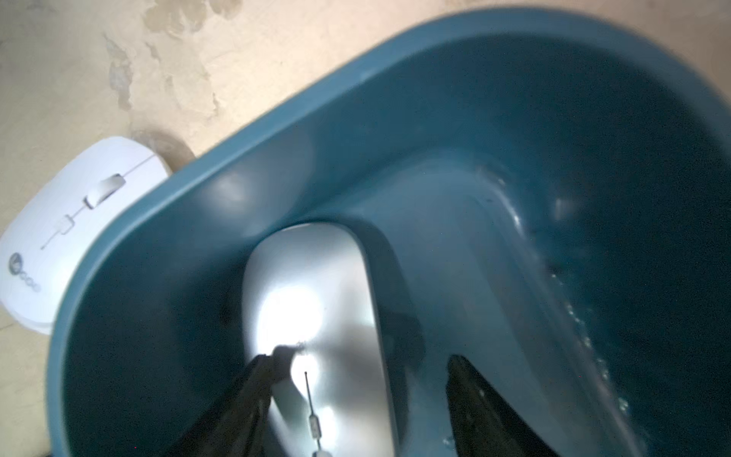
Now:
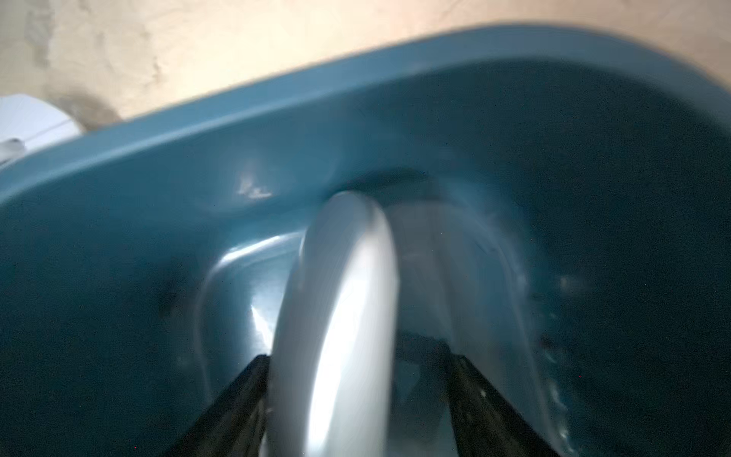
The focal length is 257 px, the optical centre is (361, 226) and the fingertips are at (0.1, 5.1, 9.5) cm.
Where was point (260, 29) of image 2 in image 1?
[301, 62]
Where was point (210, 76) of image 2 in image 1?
[260, 107]
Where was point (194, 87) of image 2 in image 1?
[246, 116]
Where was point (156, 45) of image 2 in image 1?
[214, 84]
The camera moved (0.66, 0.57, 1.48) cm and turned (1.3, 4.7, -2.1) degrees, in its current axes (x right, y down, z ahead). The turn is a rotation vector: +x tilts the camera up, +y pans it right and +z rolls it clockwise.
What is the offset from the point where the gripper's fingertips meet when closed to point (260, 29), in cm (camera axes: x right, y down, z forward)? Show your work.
Same point in image 1: (301, 62)
Lens distortion: small
Corrected for the turn = (301, 62) rotated by (-1.3, -4.7, 2.1) degrees = (285, 64)
Shift in y = 64 - 29 = 35 px
Pixels from centre = 64 - 226 = -162 px
Depth = (focal length * move down - pixels from centre * move ahead) / shift = (257 * 0.57 - (-162) * 1.48) / 35 = (146.49 - (-239.76)) / 35 = 386.25 / 35 = 11.0 cm
Right of the camera: about -4.3 cm
Down from the camera: about -7.9 cm
From the fingertips = (right, down, depth) - fingertips = (-4.3, -7.9, 11.0) - (0.1, 5.1, 9.5) = (-4.4, -13.0, 1.5) cm
Would closing now pinch that exact spot? no
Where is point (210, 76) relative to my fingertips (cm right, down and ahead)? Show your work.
Same point in image 1: (260, 107)
Lens distortion: small
Corrected for the turn = (260, 107) rotated by (-1.3, -4.7, 2.1) degrees = (241, 106)
Shift in x = 241 - 210 = 31 px
Pixels from centre = 241 - 361 = -120 px
Depth = (focal length * move right - pixels from centre * move ahead) / shift = (257 * 0.66 - (-120) * 1.48) / 31 = (169.62 - (-177.6)) / 31 = 347.22 / 31 = 11.2 cm
Right of the camera: about -6.6 cm
Down from the camera: about -6.1 cm
From the fingertips = (right, down, depth) - fingertips = (-6.6, -6.1, 11.2) - (0.1, 5.1, 9.5) = (-6.7, -11.2, 1.7) cm
Would closing now pinch that exact spot? no
